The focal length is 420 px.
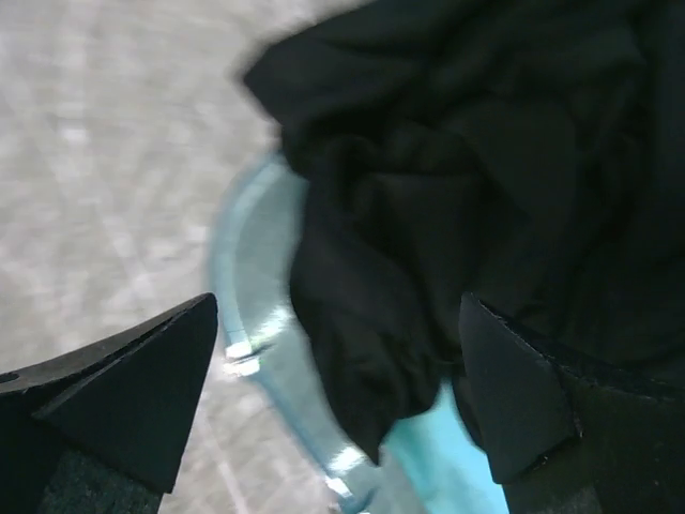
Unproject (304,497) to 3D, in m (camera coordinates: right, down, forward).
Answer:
(-0.036, 0.187, 0.322)

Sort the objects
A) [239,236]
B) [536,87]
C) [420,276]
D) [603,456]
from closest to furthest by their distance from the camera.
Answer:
[603,456], [536,87], [420,276], [239,236]

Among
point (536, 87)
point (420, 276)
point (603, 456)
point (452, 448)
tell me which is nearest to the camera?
point (603, 456)

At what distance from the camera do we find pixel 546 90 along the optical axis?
0.534 ft

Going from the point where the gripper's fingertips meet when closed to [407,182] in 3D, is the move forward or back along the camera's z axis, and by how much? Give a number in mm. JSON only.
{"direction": "forward", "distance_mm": 27}

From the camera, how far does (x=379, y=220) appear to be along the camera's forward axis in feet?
0.614

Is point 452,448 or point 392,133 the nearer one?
point 392,133

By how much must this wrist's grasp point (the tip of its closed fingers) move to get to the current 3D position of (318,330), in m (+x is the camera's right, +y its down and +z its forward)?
(-0.014, 0.026, 0.098)

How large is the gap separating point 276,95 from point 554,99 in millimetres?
113

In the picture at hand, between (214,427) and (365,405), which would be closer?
(365,405)

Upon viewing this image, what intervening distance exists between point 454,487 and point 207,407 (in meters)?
0.202

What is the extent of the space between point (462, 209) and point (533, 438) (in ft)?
0.342

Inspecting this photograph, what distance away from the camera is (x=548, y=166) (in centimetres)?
16.5

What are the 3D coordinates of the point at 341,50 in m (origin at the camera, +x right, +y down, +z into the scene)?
(-0.004, -0.082, 0.168)

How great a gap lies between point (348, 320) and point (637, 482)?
178 millimetres

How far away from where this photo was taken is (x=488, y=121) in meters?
0.170

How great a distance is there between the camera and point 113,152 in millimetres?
332

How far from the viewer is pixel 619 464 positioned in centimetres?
6.1

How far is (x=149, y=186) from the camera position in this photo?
1.072ft

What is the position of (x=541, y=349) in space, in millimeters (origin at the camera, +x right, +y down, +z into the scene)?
(43, 22, 96)

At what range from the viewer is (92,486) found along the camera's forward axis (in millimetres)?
81

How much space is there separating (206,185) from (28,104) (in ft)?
0.600

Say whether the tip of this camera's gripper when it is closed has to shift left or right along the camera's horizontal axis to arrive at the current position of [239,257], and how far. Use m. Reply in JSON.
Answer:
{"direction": "left", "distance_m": 0.054}

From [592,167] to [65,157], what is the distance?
0.380 metres

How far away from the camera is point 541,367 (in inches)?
3.40

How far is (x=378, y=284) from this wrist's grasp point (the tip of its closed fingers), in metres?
0.054

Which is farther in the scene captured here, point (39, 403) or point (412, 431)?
point (412, 431)
